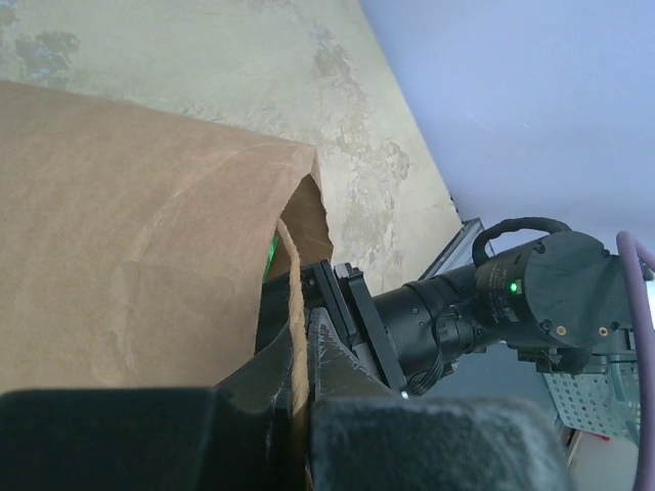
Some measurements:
Input: What's the difference between how far the surface at (498, 203) is and how far the surface at (319, 116) is from the camera?
A. 0.04 m
B. 0.41 m
C. 0.09 m
D. 0.19 m
Output: D.
Input: What's the as-the-crow-flies distance from the surface at (319, 116) to the surface at (340, 143)?
A. 0.11 m
B. 0.05 m
Output: B.
Input: what is distance of the surface at (340, 143) to the camera
A. 1.11 m
B. 0.65 m
Output: B.
Input: Of the two, the surface at (554, 357) and the surface at (466, 471), which is closest to the camera?
A. the surface at (554, 357)
B. the surface at (466, 471)
Output: B.
Input: How far off is the surface at (612, 215) from whoever took this picture?
A. 1.25 m
B. 0.70 m
C. 0.39 m
Output: B.
Input: Let me know the depth of the surface at (179, 78).
A. 0.87 m
B. 0.27 m
C. 0.15 m
D. 0.49 m
Output: D.
Input: what is distance between the surface at (179, 78) and the surface at (498, 203)
A. 0.64 m
B. 1.23 m
Output: A.
